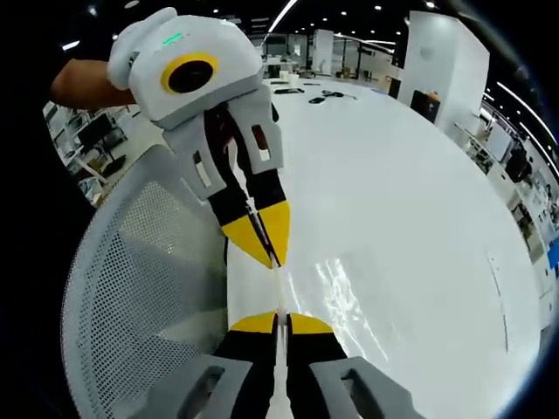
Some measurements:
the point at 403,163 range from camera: 416 mm
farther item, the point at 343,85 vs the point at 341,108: the point at 343,85
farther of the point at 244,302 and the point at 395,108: the point at 395,108
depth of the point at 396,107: 856 mm
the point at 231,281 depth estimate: 231 mm
